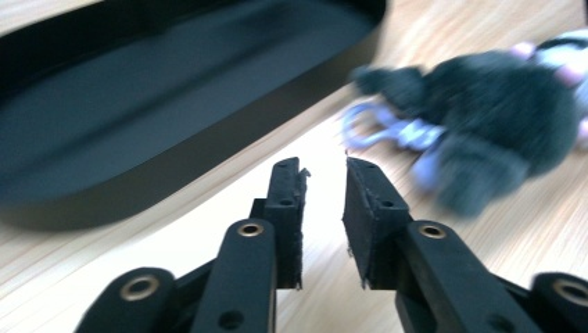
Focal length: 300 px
### Is the spot at (502, 125) in front of the spot at (247, 233), as seen from the camera? Yes or no?
No

### Need depth of the spot at (305, 128) from the camera. A rough figure will do.
Approx. 18 cm

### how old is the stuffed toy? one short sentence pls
Can't tell its age from the photo.

### Tell me if the black oval tray at pixel (139, 104) is farther away than the plush at pixel (486, 118). Yes or no?
Yes

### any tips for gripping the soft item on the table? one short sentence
Close the jaws gently around its fuzzy body, since it will squash under the grip.

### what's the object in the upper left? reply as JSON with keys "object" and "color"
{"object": "tray", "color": "black"}

